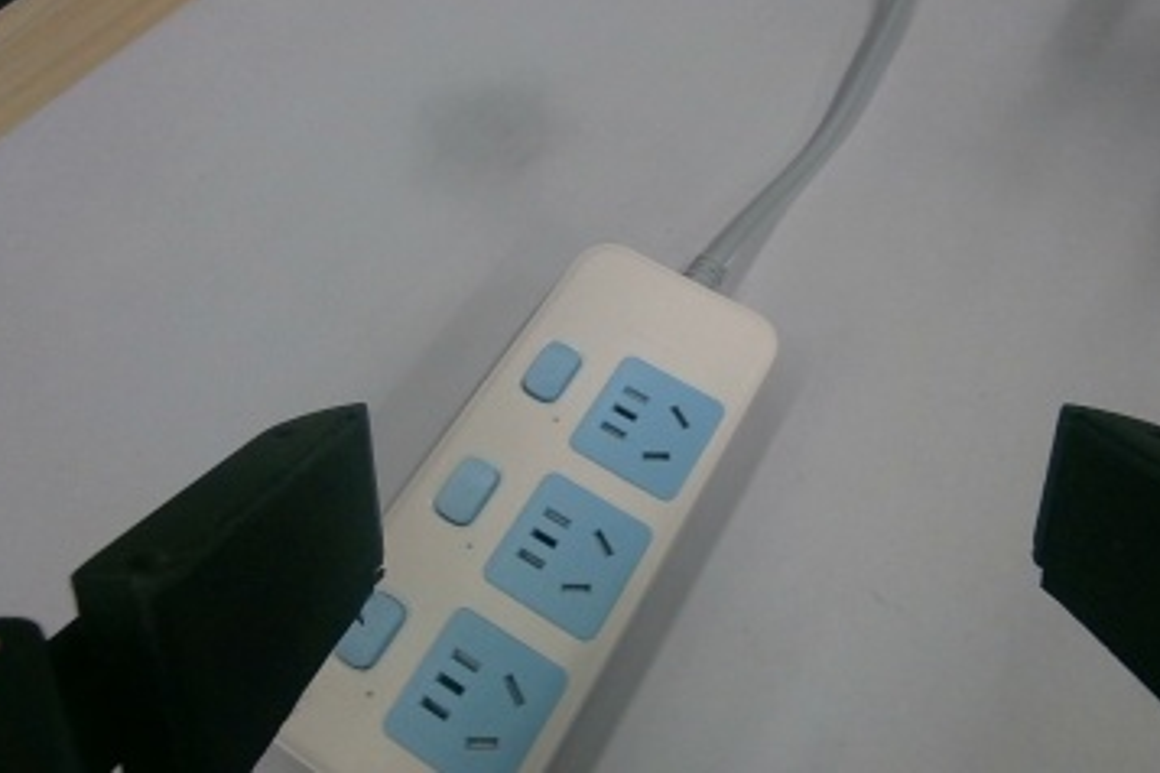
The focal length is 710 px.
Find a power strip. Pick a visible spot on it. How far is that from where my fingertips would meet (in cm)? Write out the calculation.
Where the fingertips would meet: pixel (703, 430), depth ≈ 11.4 cm
Power strip: pixel (576, 514), depth ≈ 19.5 cm
Ahead = object depth − fingertip depth = 19.5 − 11.4 = 8.1 cm
Right of the fingertips ≈ -2.8 cm
Down from the fingertips ≈ 2.9 cm
Straight-line distance = √(ahead² + right² + down²) = √(8.1² + (-2.8)² + 2.9²) = 9.0 cm
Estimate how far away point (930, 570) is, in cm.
21.8
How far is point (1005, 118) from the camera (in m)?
0.295
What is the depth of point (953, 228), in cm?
27.1
